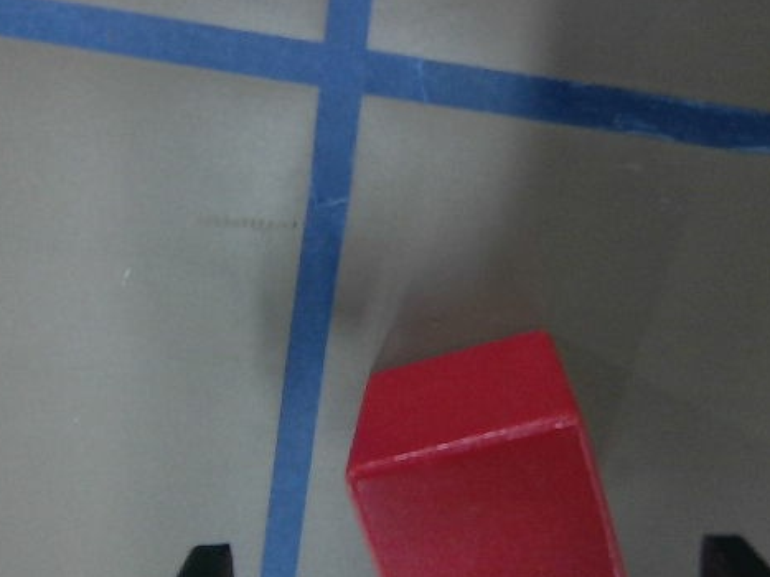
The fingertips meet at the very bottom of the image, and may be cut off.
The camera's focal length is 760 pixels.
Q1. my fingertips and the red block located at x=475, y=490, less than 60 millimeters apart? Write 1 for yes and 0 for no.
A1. 1

